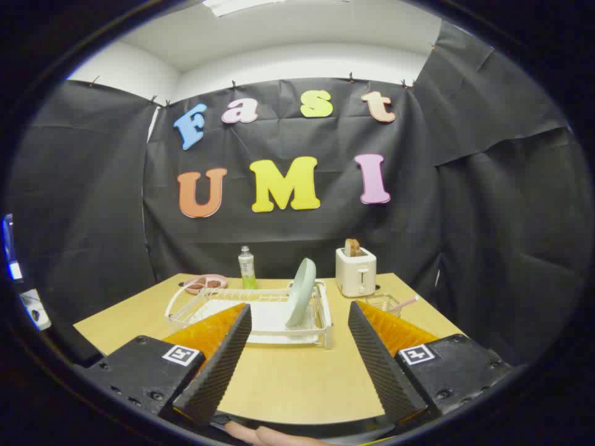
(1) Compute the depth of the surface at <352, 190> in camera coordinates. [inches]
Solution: 39.2in
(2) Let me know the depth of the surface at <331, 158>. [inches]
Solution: 39.4in
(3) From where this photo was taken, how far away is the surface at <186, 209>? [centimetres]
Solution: 101.6cm
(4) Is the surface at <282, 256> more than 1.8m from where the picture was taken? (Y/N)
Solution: N
